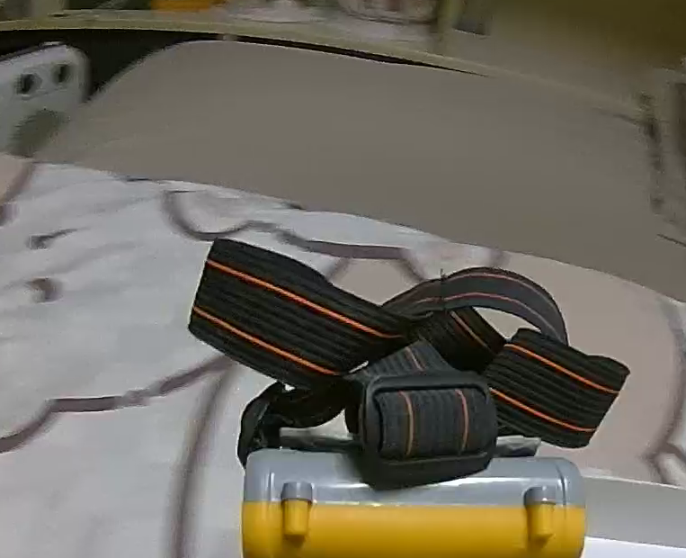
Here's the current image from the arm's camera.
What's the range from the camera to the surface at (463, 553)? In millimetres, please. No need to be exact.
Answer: about 119 millimetres
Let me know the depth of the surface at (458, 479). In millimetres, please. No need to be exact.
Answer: about 125 millimetres
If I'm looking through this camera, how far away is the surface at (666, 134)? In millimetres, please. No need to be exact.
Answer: about 904 millimetres
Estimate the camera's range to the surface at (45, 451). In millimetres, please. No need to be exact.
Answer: about 364 millimetres
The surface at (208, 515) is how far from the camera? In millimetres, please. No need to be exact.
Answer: about 347 millimetres
